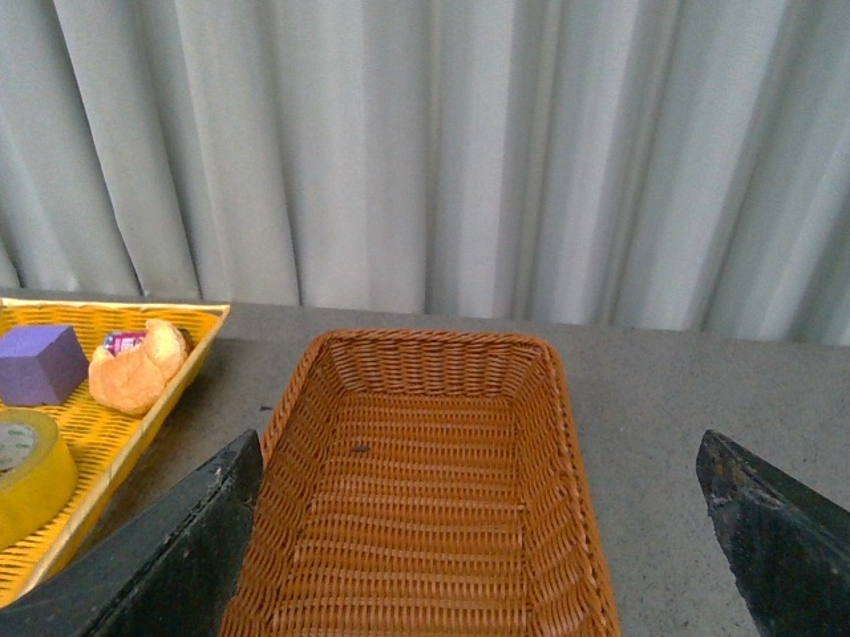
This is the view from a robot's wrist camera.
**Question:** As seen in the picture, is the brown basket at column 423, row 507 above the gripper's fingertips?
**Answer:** Nope

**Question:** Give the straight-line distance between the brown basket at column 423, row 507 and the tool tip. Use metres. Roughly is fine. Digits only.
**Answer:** 0.34

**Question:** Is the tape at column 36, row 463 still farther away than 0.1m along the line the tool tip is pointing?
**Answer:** Yep

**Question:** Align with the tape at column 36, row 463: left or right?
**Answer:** left

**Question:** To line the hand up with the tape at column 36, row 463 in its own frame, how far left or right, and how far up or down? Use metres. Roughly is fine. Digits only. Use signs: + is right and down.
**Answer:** (-0.30, 0.22)

